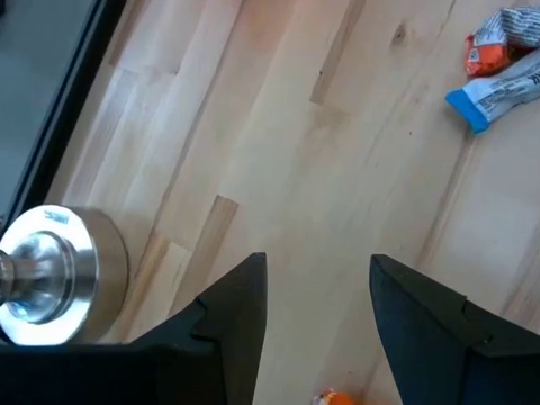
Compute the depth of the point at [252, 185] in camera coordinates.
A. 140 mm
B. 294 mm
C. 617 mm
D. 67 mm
B
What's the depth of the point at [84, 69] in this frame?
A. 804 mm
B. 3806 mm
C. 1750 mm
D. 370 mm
D
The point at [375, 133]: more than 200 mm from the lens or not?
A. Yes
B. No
A
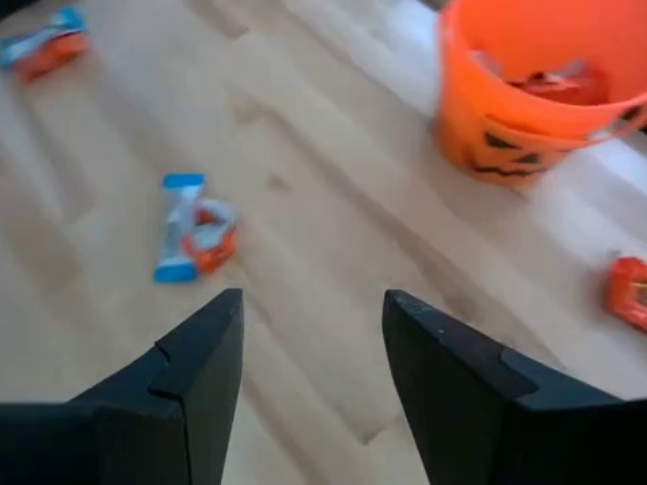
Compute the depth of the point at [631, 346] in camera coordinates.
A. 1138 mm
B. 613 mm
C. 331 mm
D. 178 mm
C
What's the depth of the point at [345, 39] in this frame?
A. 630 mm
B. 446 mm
B
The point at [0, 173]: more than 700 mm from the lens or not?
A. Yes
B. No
B
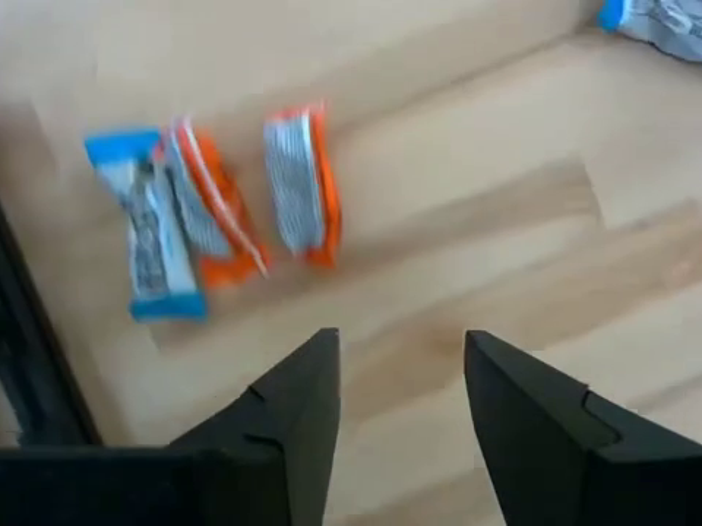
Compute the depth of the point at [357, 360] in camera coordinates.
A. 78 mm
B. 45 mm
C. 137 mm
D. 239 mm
D
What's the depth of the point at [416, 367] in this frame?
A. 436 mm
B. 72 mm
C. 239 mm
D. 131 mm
C
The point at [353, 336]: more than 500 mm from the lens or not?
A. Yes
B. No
B
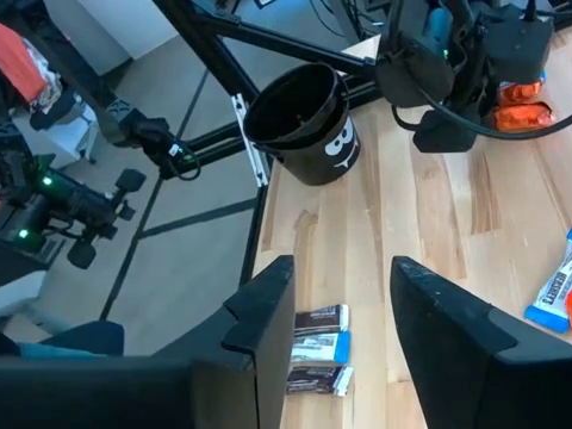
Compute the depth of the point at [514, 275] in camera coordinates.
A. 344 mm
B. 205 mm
A
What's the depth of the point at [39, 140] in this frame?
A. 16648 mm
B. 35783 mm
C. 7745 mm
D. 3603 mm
D
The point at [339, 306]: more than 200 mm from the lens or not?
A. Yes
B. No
A
